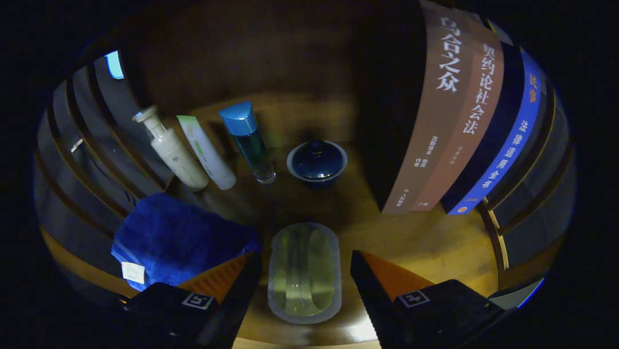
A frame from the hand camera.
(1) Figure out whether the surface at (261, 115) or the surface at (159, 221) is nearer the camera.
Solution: It looks like the surface at (159, 221) is nearer.
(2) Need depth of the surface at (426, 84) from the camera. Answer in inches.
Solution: I'd say 3.4 inches.
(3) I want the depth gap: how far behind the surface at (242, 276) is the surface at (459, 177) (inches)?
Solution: The surface at (459, 177) is 2.7 inches farther back.
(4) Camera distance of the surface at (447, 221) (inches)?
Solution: It's about 7.5 inches away.
